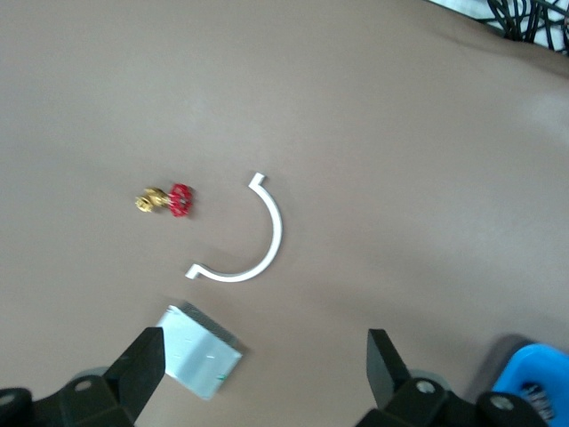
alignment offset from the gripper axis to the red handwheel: 0.149 meters left, 0.064 meters up
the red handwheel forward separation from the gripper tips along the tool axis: 0.357 meters
